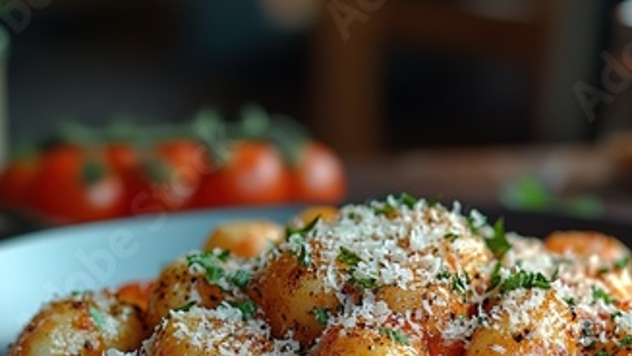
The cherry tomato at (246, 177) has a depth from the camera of 28 in.
